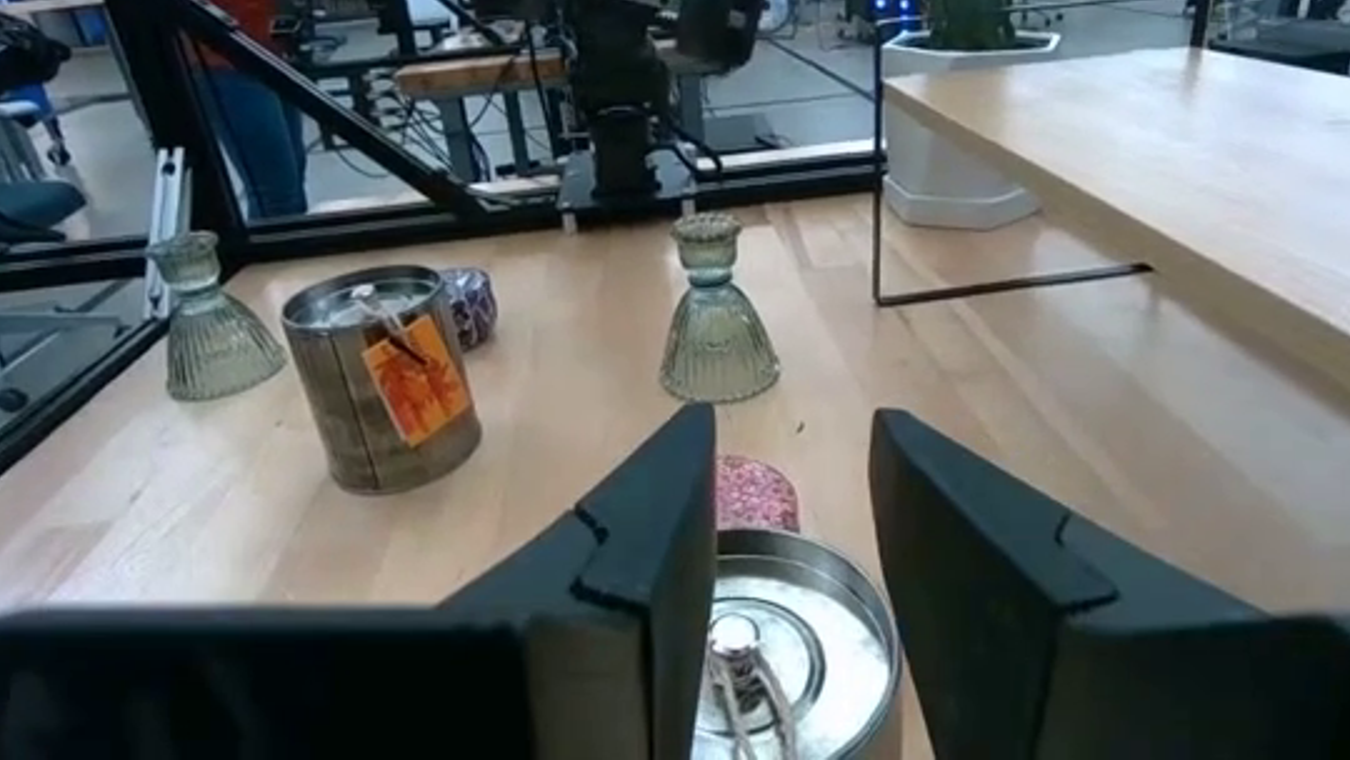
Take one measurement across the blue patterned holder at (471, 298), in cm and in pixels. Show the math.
Real size ≈ 4.9 cm
Edge pixels: (463, 268), (483, 340)
Size in pixels = sqrt((483 - 463)^2 + (340 - 268)^2) = 75 px
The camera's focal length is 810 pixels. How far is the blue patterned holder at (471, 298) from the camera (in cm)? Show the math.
Distance from the camera = focal length * real size / size in pixels = 810 * 4.9 / 75 = 52.9 cm
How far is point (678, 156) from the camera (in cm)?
76.6
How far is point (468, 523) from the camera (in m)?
0.366
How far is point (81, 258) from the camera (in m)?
0.715
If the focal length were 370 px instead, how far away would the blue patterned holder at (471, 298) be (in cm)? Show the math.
Distance from the camera = focal length * real size / size in pixels = 370 * 4.9 / 75 = 24.2 cm
